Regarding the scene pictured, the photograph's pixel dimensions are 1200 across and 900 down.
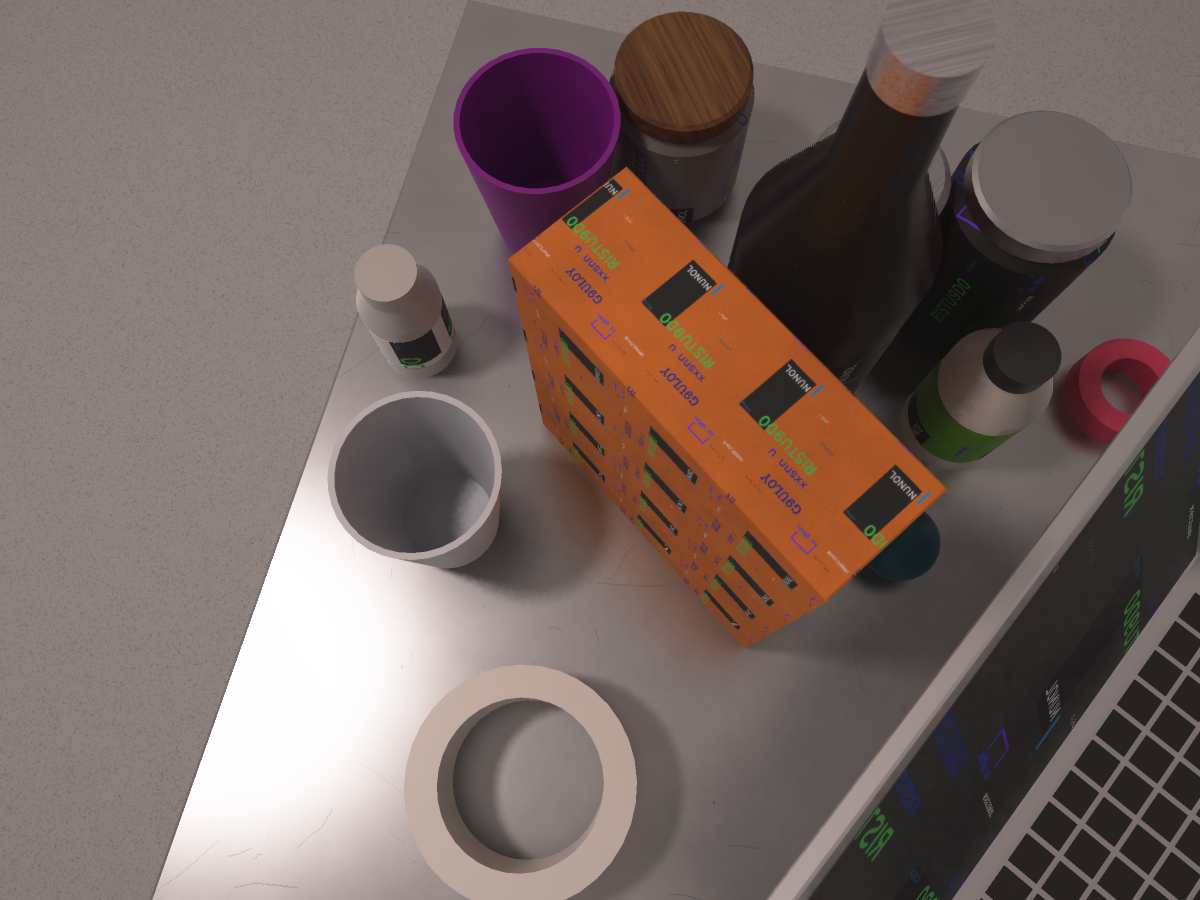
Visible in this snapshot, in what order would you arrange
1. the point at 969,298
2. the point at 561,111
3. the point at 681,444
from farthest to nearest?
the point at 561,111
the point at 969,298
the point at 681,444

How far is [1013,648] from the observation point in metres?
0.363

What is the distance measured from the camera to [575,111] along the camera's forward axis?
0.523 m

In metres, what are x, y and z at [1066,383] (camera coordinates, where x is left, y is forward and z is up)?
(-0.257, 0.548, 0.037)

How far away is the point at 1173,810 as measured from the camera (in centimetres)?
47.9

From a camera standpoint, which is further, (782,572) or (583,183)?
(583,183)

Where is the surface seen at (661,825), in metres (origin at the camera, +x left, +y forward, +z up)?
(-0.030, 0.491, -0.186)

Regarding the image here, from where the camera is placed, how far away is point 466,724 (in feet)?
1.552

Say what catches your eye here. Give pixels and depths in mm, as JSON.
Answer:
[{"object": "bottle", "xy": [981, 394], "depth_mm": 458}, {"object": "box", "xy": [706, 413], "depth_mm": 337}]

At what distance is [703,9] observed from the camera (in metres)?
1.550

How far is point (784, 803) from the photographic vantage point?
1.619 feet

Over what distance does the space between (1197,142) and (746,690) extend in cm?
139.6

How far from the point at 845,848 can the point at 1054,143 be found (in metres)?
0.318

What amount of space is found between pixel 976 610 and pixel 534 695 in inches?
9.29

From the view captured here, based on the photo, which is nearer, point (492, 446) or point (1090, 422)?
point (492, 446)

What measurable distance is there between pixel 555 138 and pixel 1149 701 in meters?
0.424

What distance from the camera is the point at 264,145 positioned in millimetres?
1492

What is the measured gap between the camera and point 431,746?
0.456m
